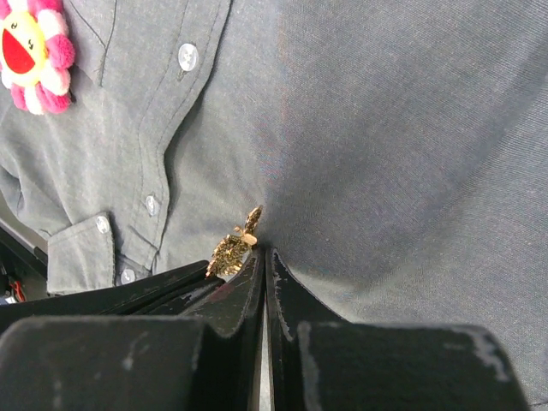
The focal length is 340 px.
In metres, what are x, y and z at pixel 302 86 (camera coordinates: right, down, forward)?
(0.011, -0.046, 0.127)

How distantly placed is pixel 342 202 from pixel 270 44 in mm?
67

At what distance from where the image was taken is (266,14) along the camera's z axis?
4.96 inches

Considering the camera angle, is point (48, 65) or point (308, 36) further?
point (48, 65)

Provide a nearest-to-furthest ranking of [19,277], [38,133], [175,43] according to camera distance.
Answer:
[175,43] → [38,133] → [19,277]

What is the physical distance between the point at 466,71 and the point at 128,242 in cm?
20.5

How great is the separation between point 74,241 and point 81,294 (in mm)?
156

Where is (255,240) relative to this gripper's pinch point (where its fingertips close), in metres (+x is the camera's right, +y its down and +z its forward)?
(-0.004, -0.006, -0.003)

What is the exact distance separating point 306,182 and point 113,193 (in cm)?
13.7

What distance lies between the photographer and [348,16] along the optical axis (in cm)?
11.1

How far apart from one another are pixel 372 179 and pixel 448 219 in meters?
0.029

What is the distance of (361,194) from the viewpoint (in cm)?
12.8

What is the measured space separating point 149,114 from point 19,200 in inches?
6.74

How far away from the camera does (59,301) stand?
10.3 cm

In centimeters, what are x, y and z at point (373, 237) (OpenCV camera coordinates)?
(3.9, 1.1, 13.0)

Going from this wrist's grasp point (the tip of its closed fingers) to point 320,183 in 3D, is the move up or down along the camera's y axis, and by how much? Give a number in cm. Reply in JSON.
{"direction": "up", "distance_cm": 3.0}

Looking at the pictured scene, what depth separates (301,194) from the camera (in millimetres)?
141

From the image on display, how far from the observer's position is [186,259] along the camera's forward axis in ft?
0.631

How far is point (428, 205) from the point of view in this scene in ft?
0.381

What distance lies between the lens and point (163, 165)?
17.8 cm

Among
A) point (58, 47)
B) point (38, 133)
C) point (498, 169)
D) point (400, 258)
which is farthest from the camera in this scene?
point (38, 133)

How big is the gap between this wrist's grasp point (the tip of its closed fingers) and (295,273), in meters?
0.017

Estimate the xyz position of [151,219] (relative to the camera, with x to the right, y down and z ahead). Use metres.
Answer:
(-0.073, 0.007, 0.200)

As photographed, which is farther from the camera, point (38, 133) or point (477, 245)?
point (38, 133)

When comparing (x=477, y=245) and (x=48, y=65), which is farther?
(x=48, y=65)

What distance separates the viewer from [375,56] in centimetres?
11.1

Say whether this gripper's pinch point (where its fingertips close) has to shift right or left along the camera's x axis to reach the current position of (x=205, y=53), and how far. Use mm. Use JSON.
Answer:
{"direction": "left", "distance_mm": 26}
